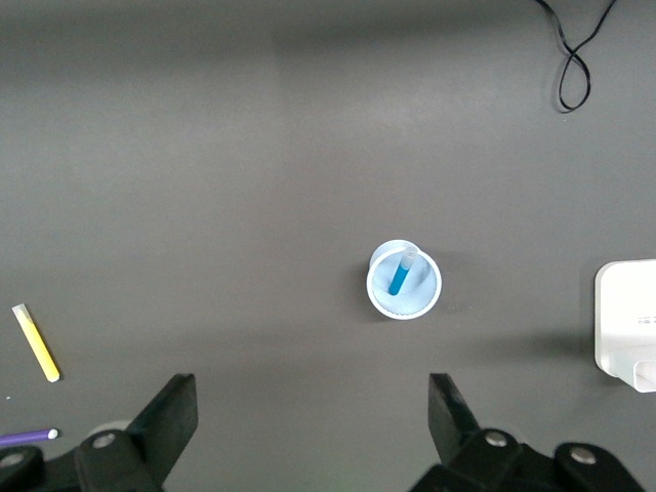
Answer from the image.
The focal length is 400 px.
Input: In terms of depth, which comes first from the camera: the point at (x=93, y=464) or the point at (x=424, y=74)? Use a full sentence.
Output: In this photo, of the point at (x=93, y=464) and the point at (x=424, y=74), the one closer to the camera is the point at (x=93, y=464).
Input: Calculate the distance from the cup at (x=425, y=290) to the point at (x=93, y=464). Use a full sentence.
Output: Measured in 3D, the distance from the cup at (x=425, y=290) to the point at (x=93, y=464) is 0.465 m.
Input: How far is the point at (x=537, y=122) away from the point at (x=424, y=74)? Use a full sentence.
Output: The direct distance between the point at (x=537, y=122) and the point at (x=424, y=74) works out to 0.169 m.
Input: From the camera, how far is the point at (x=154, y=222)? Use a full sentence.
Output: Measured from the camera, the point at (x=154, y=222) is 0.588 m away.
